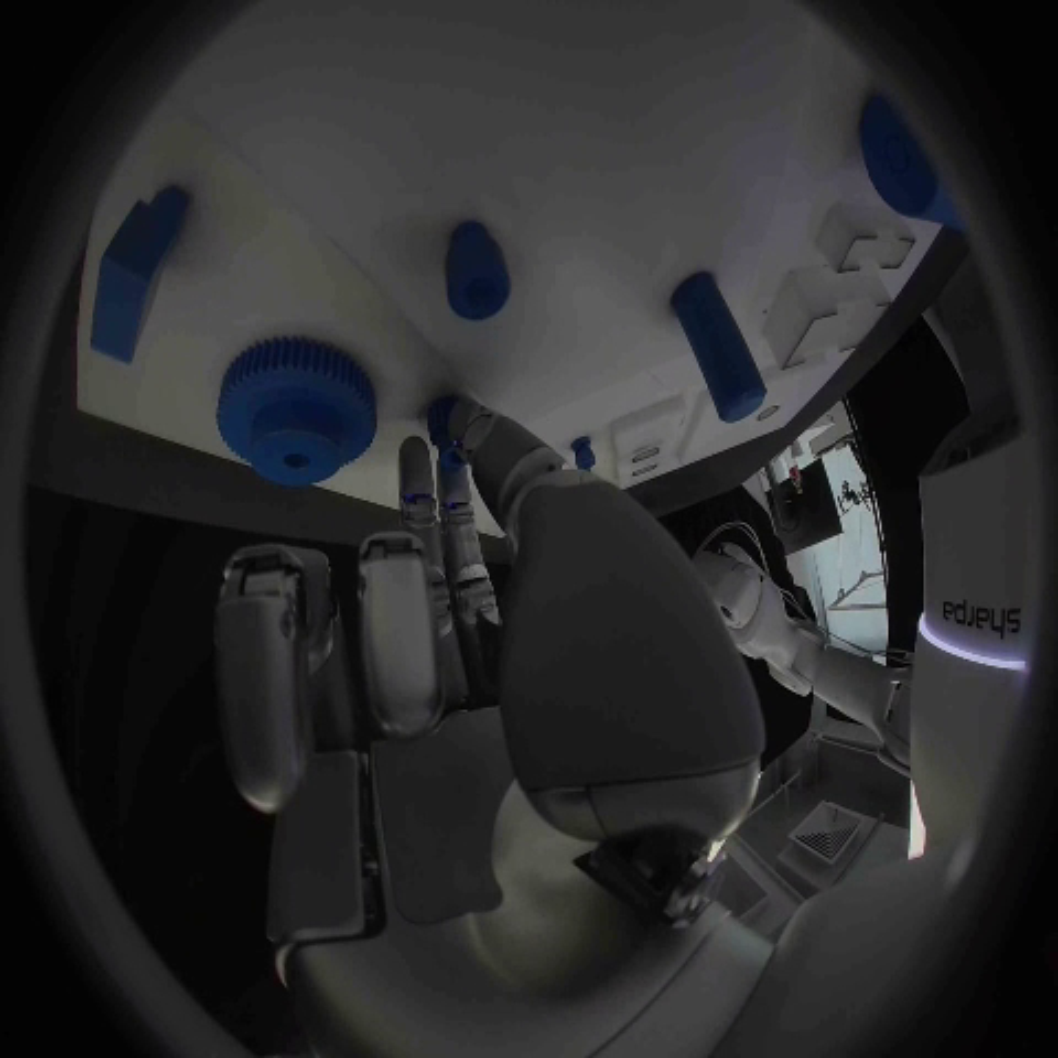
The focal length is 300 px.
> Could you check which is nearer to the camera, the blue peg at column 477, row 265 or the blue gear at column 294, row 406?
The blue peg
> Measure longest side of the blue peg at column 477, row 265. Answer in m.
Around 0.018 m
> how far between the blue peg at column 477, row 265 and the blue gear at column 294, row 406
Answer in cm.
Around 6.9 cm
